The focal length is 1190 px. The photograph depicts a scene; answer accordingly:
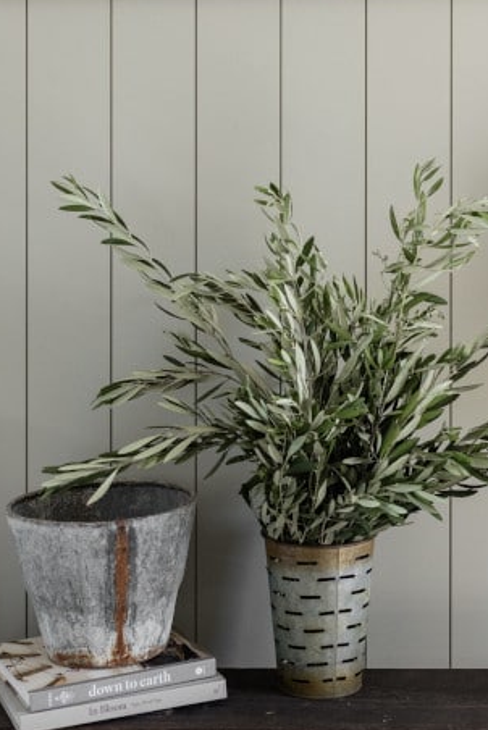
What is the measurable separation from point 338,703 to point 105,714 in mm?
292

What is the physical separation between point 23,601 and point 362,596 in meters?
0.53

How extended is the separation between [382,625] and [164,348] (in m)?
0.51

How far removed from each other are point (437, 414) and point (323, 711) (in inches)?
15.6

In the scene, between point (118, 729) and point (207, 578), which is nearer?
point (118, 729)

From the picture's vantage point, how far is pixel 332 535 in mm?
1512

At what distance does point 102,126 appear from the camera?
5.66ft

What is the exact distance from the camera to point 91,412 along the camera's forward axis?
5.76 ft

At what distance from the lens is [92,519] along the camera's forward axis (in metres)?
1.66

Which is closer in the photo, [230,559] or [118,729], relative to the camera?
[118,729]

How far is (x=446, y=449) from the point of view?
1.52 meters

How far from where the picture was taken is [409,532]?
5.67 feet

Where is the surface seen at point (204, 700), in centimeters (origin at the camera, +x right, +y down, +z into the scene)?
(-5, 42, 152)

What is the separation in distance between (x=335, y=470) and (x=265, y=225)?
406 millimetres

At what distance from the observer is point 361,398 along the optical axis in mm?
1469

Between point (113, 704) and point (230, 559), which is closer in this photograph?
point (113, 704)

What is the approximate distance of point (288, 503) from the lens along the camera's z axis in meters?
1.51

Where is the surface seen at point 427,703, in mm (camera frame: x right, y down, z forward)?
(235, 432, 1529)

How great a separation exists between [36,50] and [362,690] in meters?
1.00

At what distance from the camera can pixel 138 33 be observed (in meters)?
1.71

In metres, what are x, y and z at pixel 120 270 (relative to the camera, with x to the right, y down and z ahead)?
(-0.18, -0.14, 1.74)
